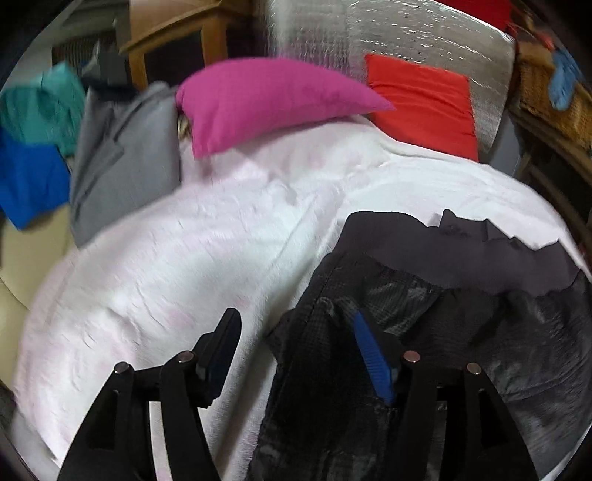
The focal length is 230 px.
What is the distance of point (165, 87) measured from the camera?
1.313 feet

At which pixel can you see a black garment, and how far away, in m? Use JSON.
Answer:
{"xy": [425, 333], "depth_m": 0.127}

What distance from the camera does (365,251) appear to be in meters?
0.199

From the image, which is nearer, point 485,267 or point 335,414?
point 335,414

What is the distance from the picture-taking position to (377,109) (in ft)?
1.247

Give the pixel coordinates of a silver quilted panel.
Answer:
(407, 33)

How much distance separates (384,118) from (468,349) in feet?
2.196

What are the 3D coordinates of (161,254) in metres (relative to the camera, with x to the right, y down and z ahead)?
(-0.179, 0.000, 0.267)

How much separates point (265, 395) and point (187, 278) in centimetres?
15.3

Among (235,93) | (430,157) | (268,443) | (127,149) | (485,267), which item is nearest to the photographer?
(268,443)

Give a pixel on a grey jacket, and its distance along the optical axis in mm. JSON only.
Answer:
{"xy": [122, 158], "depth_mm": 340}

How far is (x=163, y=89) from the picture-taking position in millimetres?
397

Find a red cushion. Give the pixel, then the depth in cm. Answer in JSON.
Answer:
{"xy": [422, 107], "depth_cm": 52.3}

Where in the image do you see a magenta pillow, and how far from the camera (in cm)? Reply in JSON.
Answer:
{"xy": [266, 107], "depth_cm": 30.3}

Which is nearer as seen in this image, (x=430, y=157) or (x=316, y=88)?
(x=316, y=88)

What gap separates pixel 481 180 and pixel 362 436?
0.584 metres

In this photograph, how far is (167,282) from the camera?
234mm

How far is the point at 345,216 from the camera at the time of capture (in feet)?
0.987

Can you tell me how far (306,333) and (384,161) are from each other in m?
0.428

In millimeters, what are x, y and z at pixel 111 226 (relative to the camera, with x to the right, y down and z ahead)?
(-349, -53, 324)

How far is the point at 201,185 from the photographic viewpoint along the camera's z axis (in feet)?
1.312

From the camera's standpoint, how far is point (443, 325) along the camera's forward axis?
126mm

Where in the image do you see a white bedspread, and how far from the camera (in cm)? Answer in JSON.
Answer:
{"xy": [207, 252], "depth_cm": 26.2}
